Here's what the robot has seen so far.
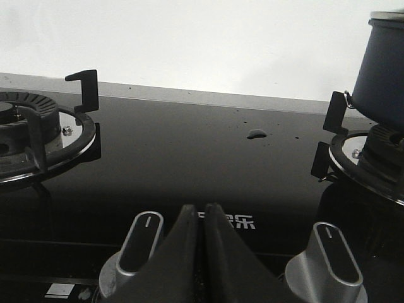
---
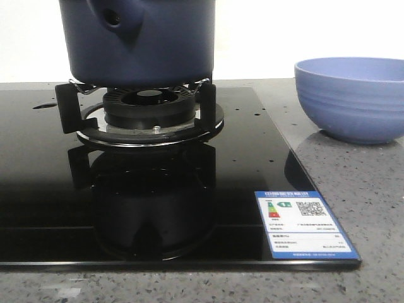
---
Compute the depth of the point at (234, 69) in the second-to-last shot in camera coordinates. I'd estimate 21 inches.
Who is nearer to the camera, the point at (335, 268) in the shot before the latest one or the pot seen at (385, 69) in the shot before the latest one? The point at (335, 268) in the shot before the latest one is nearer the lens.
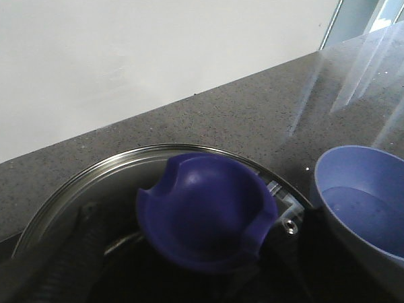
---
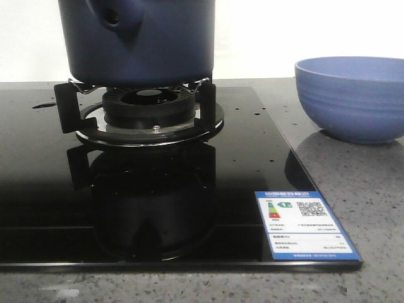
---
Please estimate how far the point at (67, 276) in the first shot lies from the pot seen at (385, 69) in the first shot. My estimate is 11 inches.
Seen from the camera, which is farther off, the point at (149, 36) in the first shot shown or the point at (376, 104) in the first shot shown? The point at (149, 36) in the first shot shown lies farther out.
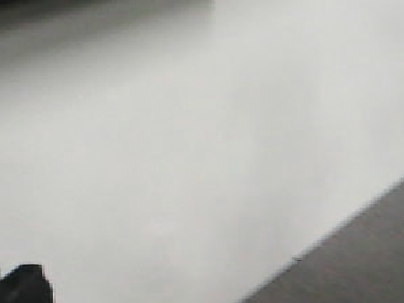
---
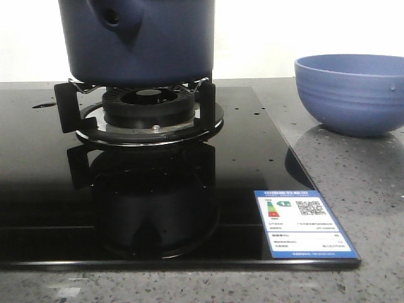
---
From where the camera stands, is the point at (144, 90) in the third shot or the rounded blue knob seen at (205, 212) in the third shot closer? The rounded blue knob seen at (205, 212) in the third shot, it seems.
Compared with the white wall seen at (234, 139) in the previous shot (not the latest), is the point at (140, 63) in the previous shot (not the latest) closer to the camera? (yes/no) yes
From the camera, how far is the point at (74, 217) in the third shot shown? I'd estimate 4 inches.
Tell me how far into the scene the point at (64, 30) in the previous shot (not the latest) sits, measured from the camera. The camera is 16 inches from the point at (64, 30) in the previous shot (not the latest).
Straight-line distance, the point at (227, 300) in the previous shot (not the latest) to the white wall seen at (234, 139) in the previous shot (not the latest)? I'd say 6 inches.
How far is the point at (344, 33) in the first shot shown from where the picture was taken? That's 21 inches.
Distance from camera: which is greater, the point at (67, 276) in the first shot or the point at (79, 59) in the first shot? My answer is the point at (79, 59) in the first shot.
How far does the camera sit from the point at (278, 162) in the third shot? About 18 inches from the camera.
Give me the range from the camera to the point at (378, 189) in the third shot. The depth is 16 inches.
